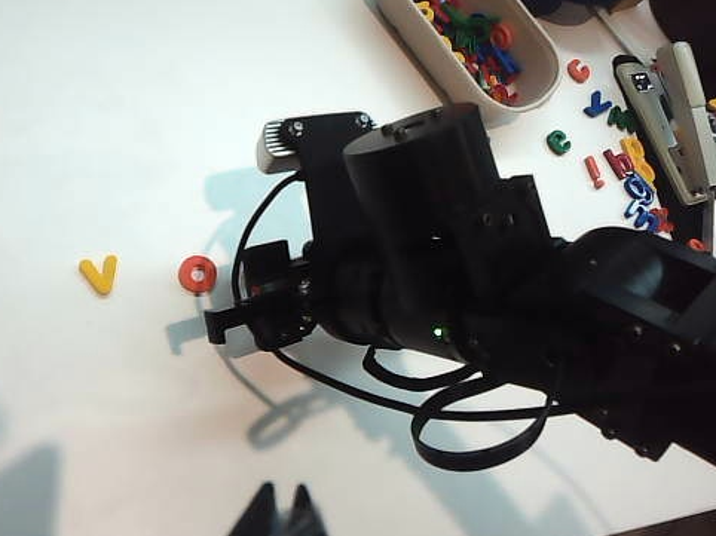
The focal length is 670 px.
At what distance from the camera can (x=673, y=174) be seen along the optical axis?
67.2 cm

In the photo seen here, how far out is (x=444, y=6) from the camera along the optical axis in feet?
1.97

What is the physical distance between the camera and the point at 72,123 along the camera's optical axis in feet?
1.45

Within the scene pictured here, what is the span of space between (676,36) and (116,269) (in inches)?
26.31

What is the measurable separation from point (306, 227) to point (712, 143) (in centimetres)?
42.5

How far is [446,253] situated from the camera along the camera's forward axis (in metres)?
0.27

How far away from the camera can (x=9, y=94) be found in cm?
43.0

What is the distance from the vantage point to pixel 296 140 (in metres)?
0.36

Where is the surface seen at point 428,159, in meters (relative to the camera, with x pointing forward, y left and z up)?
(0.255, -0.027, 0.041)

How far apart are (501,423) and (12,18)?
0.45 metres

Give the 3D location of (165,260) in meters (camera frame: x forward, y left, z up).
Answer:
(0.439, 0.126, 0.005)

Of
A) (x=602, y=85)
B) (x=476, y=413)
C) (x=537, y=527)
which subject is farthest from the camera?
(x=602, y=85)

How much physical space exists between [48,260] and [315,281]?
0.564 feet

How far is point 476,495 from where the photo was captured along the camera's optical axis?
480 millimetres

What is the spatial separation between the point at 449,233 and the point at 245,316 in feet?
0.44

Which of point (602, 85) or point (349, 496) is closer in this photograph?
point (349, 496)

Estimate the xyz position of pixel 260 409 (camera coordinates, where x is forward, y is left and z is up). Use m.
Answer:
(0.435, 0.062, -0.090)

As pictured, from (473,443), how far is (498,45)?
1.161 feet

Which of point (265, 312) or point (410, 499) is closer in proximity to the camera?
point (265, 312)

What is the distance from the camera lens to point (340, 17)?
570 mm

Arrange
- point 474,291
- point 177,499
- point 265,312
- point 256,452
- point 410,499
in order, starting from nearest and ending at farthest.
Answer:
point 474,291, point 265,312, point 177,499, point 256,452, point 410,499

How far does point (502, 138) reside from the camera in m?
0.60

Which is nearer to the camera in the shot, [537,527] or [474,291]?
[474,291]
